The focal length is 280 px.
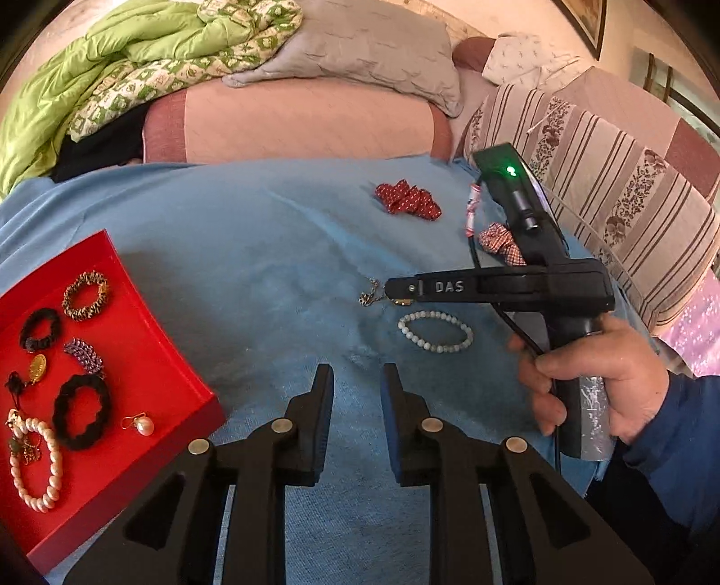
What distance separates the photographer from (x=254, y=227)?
29.2cm

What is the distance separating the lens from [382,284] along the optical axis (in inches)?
10.56

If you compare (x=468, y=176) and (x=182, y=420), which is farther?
(x=468, y=176)

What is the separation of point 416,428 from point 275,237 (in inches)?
10.24

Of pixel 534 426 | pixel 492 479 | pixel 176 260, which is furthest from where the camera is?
pixel 176 260

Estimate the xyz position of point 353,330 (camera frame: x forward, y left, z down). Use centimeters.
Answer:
(21.8, 0.4, 2.3)

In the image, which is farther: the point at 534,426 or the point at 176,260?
the point at 176,260

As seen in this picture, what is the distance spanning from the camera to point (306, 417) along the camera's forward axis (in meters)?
0.083

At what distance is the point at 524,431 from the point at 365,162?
56.6cm

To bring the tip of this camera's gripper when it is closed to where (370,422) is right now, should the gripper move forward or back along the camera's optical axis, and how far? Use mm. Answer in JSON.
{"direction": "forward", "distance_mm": 32}

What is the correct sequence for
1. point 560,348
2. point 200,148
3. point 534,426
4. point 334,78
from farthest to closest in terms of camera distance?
1. point 334,78
2. point 200,148
3. point 534,426
4. point 560,348

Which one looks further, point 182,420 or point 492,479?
point 182,420

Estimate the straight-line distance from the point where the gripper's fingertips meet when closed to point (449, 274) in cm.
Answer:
7.6

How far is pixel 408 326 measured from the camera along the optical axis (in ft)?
0.767

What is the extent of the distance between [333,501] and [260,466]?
0.301 feet

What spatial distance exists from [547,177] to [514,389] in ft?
1.981

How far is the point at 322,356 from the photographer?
0.633 ft

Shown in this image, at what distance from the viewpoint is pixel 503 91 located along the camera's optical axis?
0.530 metres

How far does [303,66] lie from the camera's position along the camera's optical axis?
41.9 centimetres

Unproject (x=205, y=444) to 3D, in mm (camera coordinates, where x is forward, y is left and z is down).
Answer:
(65, 45, 43)

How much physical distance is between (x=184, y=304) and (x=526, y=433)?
294 mm

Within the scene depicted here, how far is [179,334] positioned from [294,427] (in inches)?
6.09

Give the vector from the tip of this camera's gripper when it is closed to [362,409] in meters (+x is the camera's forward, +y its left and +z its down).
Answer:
(0.037, -0.003, 0.035)

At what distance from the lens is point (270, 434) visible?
72mm

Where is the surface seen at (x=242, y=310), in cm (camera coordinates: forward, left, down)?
(20.9, 9.2, 0.8)

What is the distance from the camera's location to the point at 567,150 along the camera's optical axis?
44.5 cm

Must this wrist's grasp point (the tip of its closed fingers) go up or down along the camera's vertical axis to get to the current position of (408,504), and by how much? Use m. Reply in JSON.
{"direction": "down", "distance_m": 0.081}
